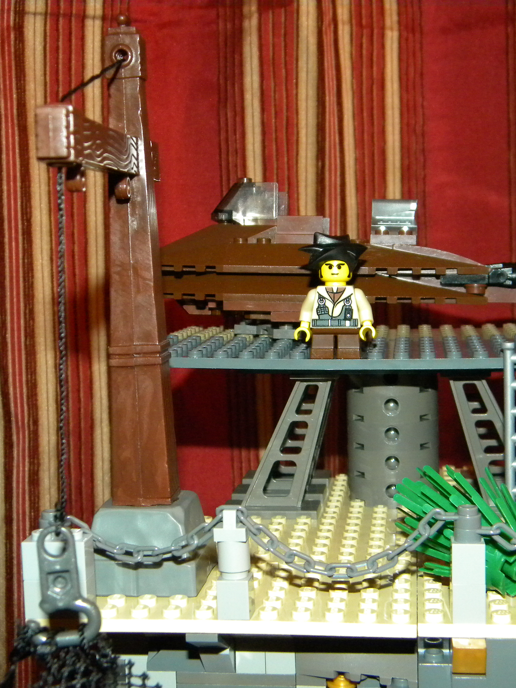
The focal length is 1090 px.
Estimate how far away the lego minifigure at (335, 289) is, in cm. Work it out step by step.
Endpoints: (319, 231), (318, 359)
Physical size ≈ 4.0 cm
Size in the image = √((319 − 318)² + (359 − 231)²) = 128 px
Distance = focal length × physical size ÷ size in the image = 1090 × 4.0 ÷ 128 = 34.1 cm
